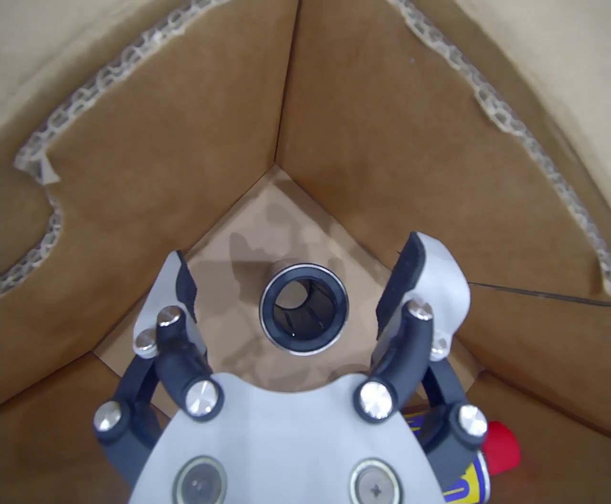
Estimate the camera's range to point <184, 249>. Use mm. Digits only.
175
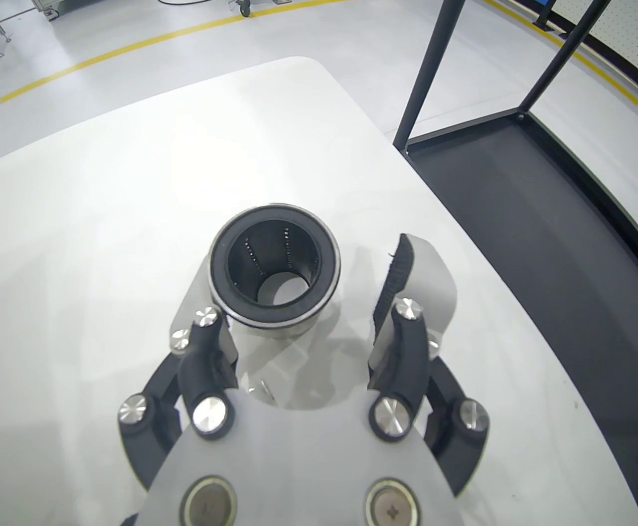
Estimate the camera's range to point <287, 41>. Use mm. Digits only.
1460
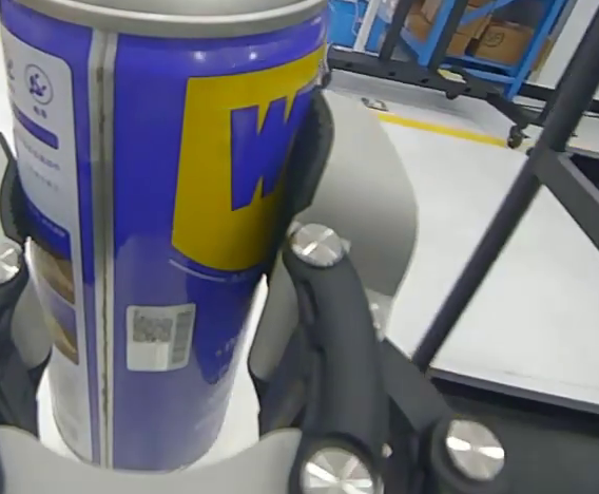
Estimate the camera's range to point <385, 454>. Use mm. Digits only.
79
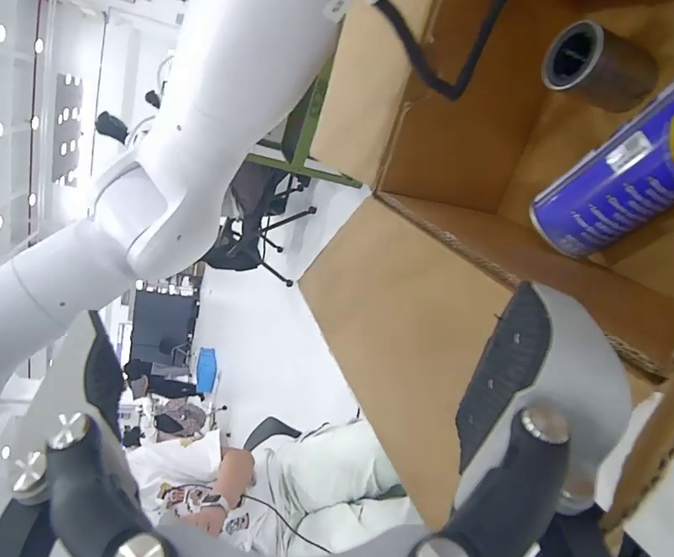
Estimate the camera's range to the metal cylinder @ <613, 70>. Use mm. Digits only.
304
